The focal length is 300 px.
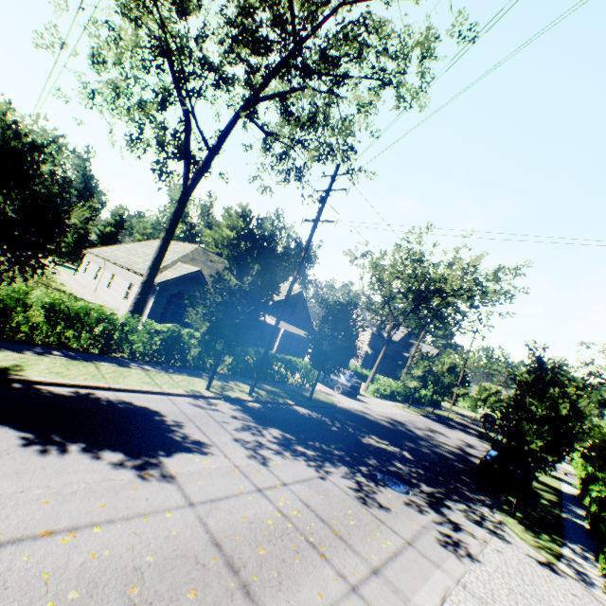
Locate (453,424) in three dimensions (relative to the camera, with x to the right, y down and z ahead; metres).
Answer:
(16.25, 13.18, 32.81)

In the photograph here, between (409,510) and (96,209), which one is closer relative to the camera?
(409,510)

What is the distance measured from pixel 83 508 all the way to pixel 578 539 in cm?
1660

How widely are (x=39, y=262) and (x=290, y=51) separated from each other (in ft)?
44.8

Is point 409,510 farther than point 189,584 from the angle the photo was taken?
Yes

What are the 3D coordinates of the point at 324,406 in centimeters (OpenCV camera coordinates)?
(125, 608, 1778)

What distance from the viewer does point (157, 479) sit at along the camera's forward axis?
6.06 meters

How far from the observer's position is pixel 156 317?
22.1 metres

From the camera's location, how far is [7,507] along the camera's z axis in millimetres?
4277

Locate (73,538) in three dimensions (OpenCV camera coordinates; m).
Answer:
(-3.18, 3.26, 4.20)

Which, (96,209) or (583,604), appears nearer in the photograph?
(583,604)

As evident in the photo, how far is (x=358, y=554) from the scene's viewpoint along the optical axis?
609 centimetres

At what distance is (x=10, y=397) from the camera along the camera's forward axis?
7004 millimetres

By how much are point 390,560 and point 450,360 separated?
33652mm

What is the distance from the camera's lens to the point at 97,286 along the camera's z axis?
29.1m

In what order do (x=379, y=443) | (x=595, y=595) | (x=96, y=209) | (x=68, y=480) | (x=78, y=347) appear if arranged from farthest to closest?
(x=96, y=209)
(x=379, y=443)
(x=78, y=347)
(x=595, y=595)
(x=68, y=480)

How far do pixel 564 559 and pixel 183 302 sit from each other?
23.6m

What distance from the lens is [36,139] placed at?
24.2ft

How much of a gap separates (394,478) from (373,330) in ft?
157

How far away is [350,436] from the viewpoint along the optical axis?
1396cm

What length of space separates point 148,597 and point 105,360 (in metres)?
9.60

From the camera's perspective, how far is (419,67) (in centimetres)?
1820

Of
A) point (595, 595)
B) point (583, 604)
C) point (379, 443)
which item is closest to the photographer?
point (583, 604)
